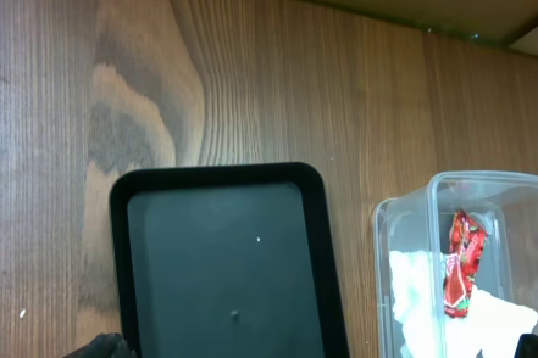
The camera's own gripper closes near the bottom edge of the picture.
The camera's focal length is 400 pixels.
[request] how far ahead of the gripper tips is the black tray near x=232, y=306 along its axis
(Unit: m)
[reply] 0.226 m ahead.
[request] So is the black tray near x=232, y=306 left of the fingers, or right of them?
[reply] Left, that's it.
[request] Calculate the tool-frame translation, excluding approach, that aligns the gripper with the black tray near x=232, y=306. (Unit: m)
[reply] You'd move 0.086 m left and 0.169 m down.
